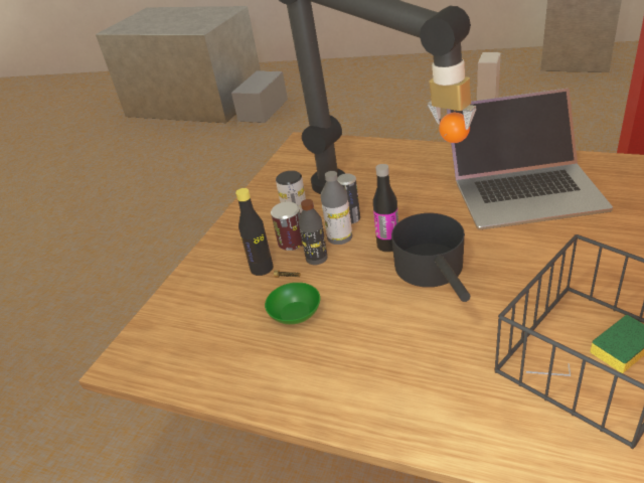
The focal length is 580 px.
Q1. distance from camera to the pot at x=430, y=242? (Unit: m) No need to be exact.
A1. 1.5m

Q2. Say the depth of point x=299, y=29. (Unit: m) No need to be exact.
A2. 1.4m

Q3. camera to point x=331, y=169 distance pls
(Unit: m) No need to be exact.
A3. 1.7m

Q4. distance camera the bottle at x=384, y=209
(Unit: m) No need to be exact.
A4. 1.4m

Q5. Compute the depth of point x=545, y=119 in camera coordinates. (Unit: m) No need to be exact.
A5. 1.6m

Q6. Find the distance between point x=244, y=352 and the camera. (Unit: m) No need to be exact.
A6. 1.3m

